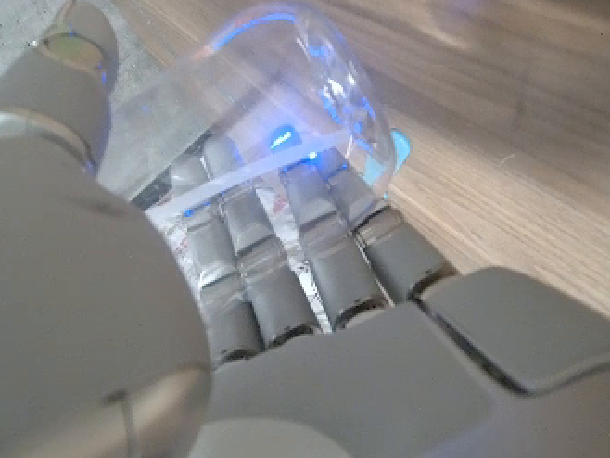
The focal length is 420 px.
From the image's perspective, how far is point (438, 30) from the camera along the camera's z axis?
14.5 cm

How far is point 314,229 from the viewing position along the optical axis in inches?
4.58

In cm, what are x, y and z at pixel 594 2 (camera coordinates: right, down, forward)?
(6.6, -4.8, 9.9)

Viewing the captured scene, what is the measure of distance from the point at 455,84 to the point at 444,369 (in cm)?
12.0

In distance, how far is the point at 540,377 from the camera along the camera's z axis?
0.203 ft

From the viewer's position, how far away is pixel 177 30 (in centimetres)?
46.8

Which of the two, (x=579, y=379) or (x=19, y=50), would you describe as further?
(x=19, y=50)

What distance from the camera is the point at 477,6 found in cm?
12.5

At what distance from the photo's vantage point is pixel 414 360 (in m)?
0.068

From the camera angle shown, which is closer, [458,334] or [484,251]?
[458,334]

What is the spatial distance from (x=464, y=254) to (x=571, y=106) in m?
0.143

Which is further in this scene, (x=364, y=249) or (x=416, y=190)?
(x=416, y=190)

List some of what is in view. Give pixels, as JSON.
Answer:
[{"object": "clear bottle", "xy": [305, 80]}]

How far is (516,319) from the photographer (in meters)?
0.071

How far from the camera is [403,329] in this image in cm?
7.3

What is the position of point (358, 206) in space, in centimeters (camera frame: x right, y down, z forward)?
(1.5, -0.6, 12.0)

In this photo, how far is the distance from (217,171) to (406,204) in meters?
0.173
